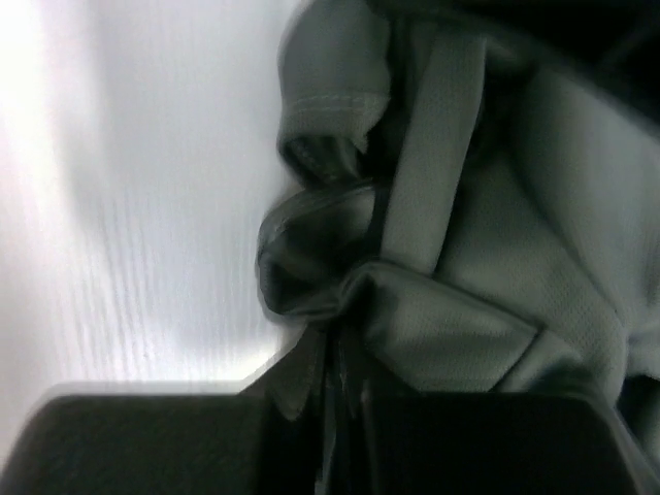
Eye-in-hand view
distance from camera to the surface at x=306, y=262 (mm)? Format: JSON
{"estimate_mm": 131}
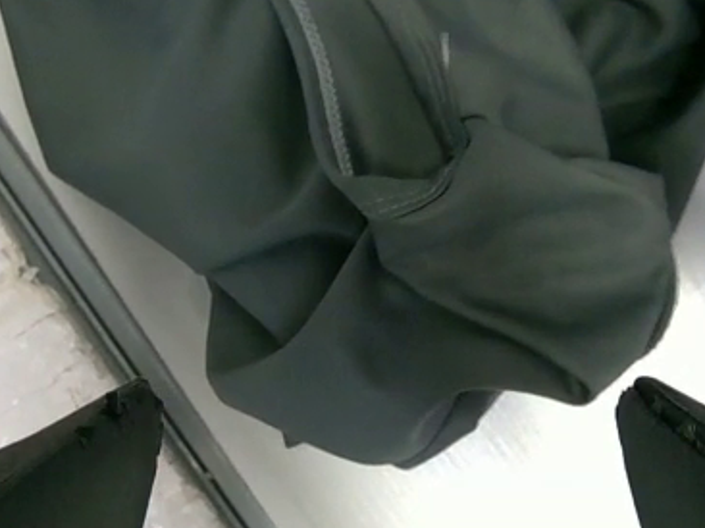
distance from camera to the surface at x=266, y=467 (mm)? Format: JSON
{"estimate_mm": 297}
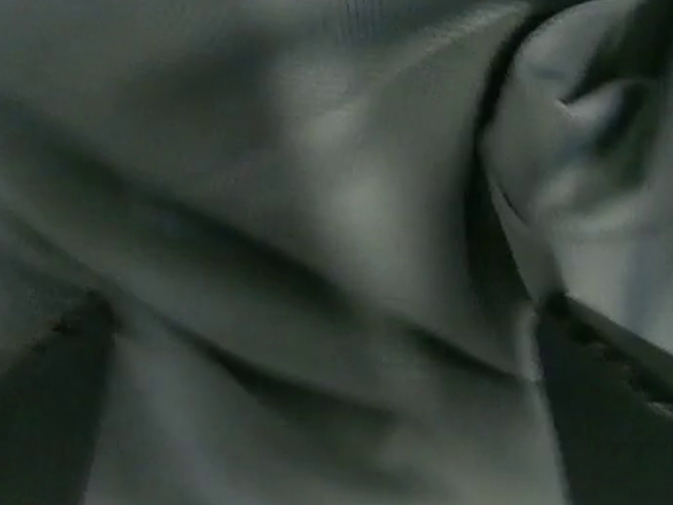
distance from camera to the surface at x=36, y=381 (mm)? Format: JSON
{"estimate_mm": 113}
